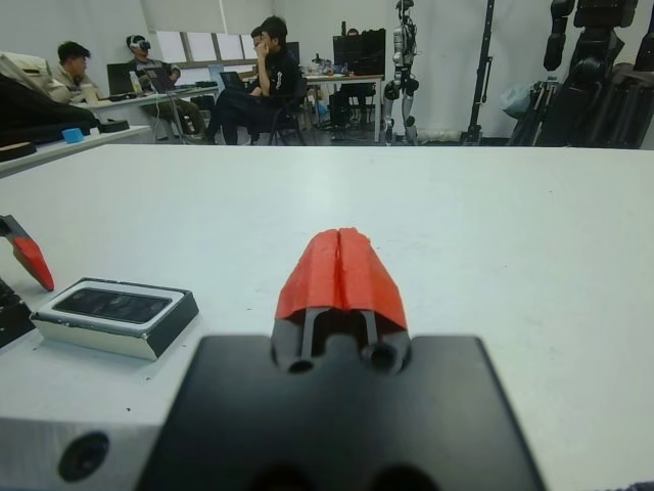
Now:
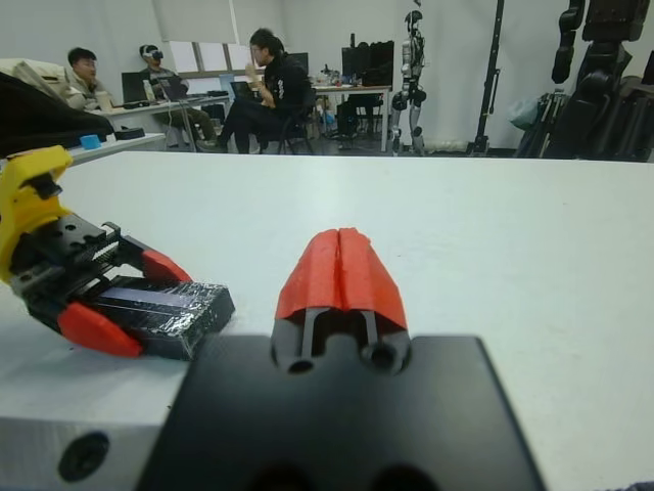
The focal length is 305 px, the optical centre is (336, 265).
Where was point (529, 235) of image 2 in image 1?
[520, 226]
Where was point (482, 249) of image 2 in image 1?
[473, 240]
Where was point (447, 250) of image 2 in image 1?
[437, 242]
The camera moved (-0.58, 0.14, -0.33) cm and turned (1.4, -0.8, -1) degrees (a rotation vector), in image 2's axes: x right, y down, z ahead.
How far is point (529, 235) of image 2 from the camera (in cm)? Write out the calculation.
In image 1: (520, 226)
Lens distortion: small
Without the rotation = (520, 226) rotated by (-1.4, 0.8, 1) degrees = (526, 237)
Parallax in x = 526 - 529 = -3 px, too small to triangulate
Depth by eye ≈ 30.7 cm
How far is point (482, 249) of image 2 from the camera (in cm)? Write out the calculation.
In image 1: (473, 240)
Lens distortion: small
Without the rotation = (473, 240) rotated by (-1.4, 0.8, 1) degrees = (478, 250)
Parallax in x = 478 - 482 = -4 px, too small to triangulate
Depth by eye ≈ 29.1 cm
